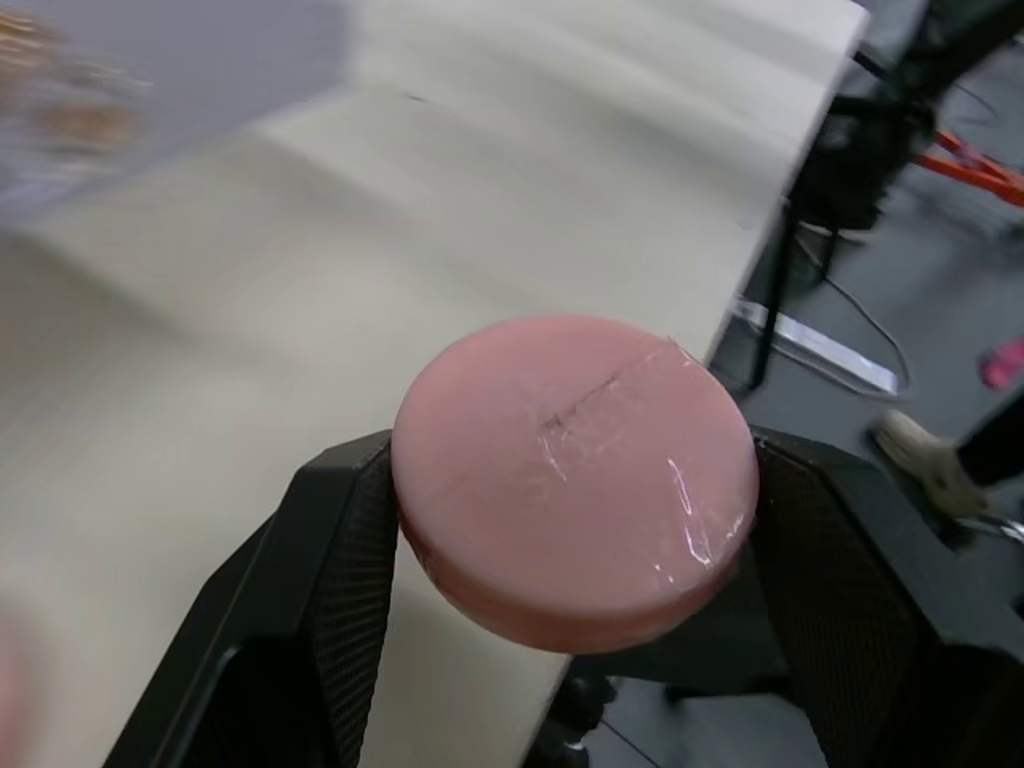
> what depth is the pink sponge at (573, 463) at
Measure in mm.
88
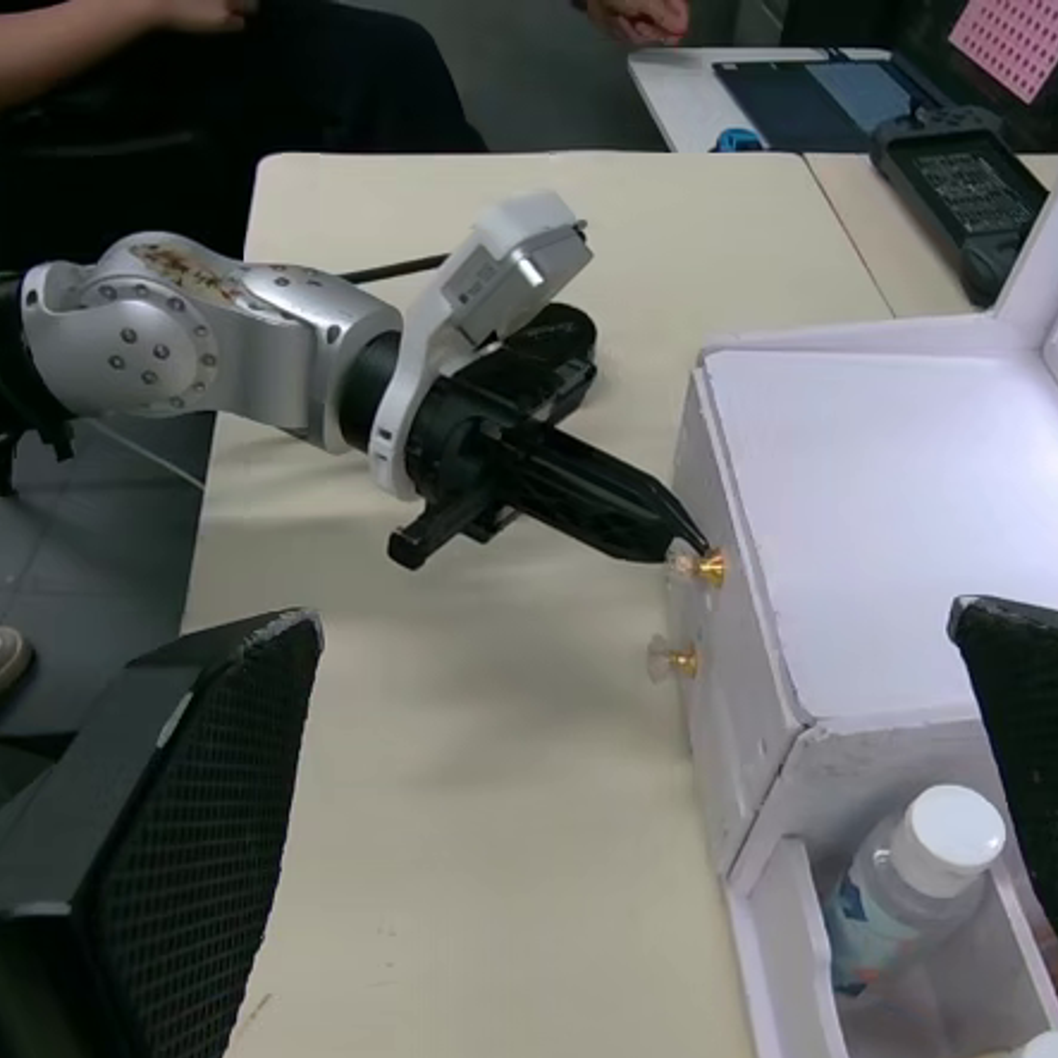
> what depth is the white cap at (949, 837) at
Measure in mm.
228
